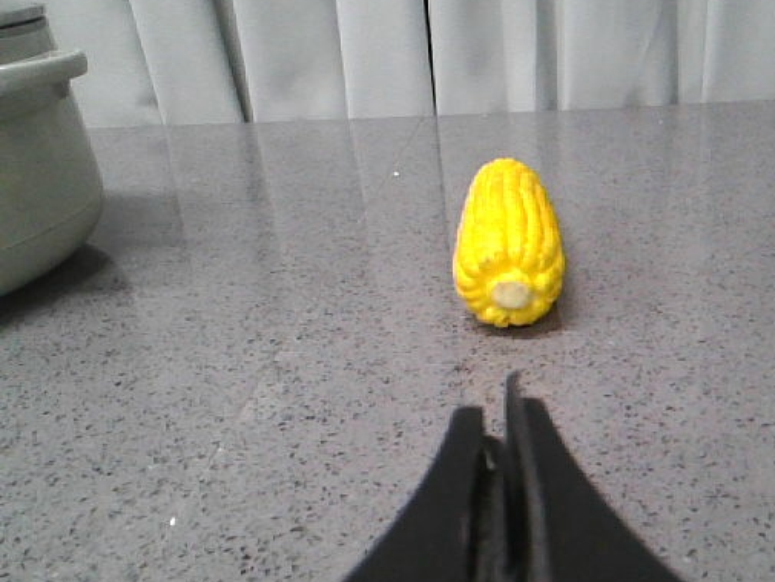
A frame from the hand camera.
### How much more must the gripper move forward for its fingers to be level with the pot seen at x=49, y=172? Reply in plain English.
Ignoring sideways offset, the pot is ahead of the fingertips along the approach axis by 0.284 meters.

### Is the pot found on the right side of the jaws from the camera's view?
no

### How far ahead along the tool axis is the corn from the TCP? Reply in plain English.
Looking down the gripper's axis, the fingertips are behind the corn by 0.206 meters.

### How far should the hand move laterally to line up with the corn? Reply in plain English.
Laterally, the corn lies away from the gripper tips by 0.006 meters right.

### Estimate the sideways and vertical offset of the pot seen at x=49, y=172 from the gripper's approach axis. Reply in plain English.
The alignment correction needed for the pot seen at x=49, y=172 in the end effector's frame is 0.231 meters left and 0.028 meters down.

